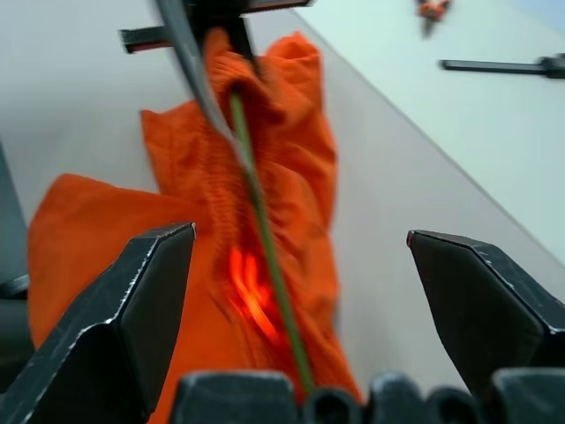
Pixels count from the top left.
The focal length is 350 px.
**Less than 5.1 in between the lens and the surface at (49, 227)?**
no

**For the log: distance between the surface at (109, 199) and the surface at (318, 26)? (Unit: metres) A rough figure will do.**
roughly 0.33 m

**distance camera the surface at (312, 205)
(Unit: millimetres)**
roughly 252 mm

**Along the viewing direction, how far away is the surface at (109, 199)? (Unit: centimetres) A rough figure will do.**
roughly 26 cm

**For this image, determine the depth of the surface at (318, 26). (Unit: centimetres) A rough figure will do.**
roughly 43 cm

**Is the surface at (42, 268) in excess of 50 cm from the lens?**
no

